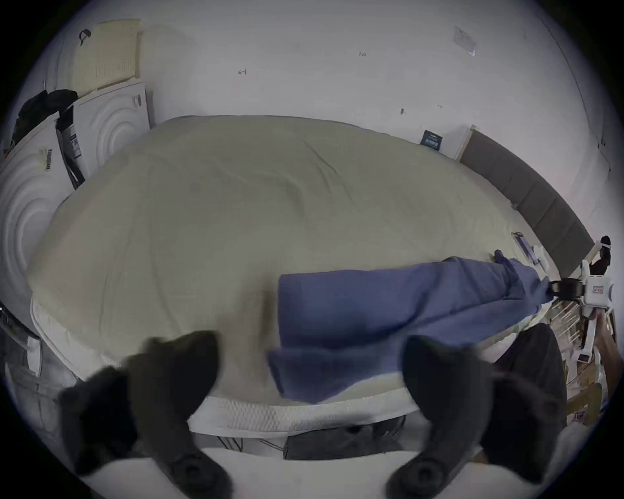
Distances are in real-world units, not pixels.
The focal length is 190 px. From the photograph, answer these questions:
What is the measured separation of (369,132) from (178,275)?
1.053 meters

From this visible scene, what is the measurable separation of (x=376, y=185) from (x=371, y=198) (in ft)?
0.229

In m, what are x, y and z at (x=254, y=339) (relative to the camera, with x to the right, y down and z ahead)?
(-0.053, 0.084, 0.157)

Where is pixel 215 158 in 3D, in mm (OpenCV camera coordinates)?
(-229, -217, 374)

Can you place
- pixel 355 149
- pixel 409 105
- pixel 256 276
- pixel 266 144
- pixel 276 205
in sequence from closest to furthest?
pixel 256 276 → pixel 276 205 → pixel 266 144 → pixel 355 149 → pixel 409 105

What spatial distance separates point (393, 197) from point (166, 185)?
0.470 m

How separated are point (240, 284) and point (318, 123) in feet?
2.924

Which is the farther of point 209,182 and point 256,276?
point 209,182

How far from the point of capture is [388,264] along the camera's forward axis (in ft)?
0.785

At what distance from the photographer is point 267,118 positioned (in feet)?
2.509

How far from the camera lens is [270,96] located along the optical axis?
2.658ft

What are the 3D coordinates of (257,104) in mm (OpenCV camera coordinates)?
(-310, -828, 838)

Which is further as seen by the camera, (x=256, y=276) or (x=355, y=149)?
(x=355, y=149)

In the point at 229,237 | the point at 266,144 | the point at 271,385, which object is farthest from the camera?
the point at 266,144

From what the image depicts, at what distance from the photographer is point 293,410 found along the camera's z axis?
5.29 inches

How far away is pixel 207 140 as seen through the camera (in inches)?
18.16

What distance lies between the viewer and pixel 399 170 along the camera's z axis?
49.5cm

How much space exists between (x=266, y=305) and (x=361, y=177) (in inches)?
13.63

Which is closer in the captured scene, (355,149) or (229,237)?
(229,237)

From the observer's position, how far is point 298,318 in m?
0.167

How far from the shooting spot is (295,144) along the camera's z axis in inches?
18.87

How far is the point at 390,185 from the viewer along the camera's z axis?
400 mm

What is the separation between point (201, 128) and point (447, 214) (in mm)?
891
